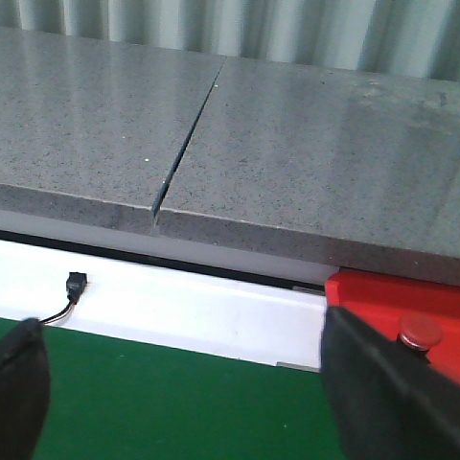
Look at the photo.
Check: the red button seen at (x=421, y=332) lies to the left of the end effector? nope
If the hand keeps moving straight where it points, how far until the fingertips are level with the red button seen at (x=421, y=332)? 27.4 centimetres
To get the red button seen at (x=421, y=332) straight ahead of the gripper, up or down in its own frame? down
